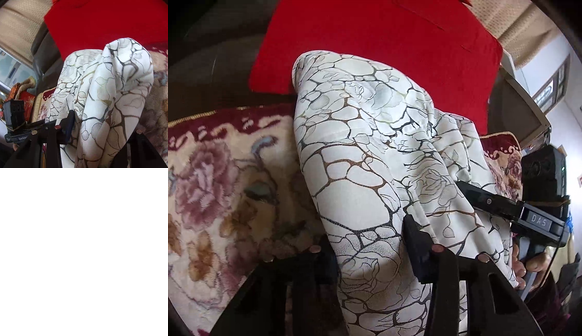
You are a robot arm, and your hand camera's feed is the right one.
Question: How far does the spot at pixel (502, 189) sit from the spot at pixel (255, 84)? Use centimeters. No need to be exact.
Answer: My estimate is 77 cm.

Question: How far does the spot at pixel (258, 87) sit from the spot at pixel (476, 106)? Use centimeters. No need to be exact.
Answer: My estimate is 73 cm.

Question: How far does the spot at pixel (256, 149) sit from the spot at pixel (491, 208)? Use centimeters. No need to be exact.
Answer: My estimate is 28 cm.

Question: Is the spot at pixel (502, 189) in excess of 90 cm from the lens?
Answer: no

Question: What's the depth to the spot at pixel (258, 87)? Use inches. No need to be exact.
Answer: Depth: 8 in.

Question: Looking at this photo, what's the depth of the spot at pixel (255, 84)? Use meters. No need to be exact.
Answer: 0.20 m from the camera.

